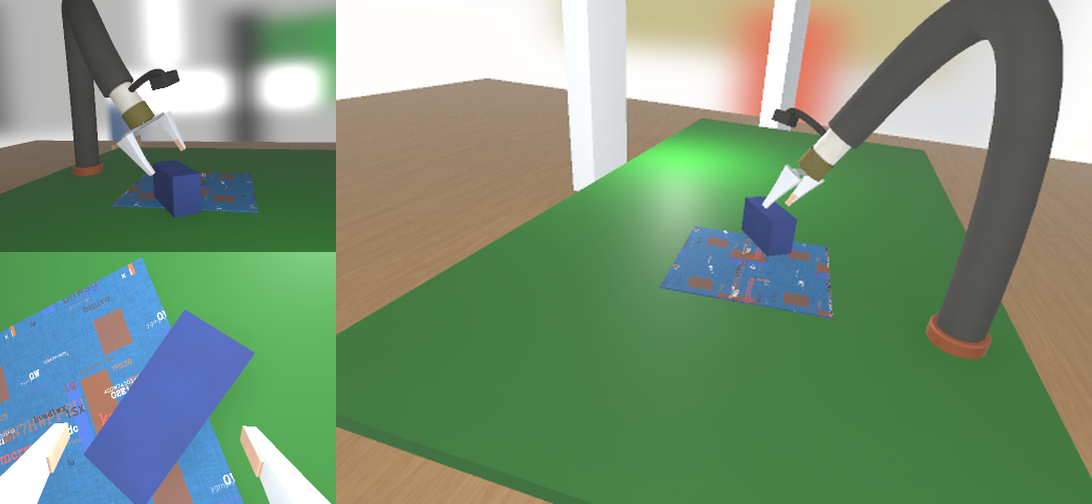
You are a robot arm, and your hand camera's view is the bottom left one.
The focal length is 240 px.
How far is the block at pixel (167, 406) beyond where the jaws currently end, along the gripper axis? Roughly 0.015 m.
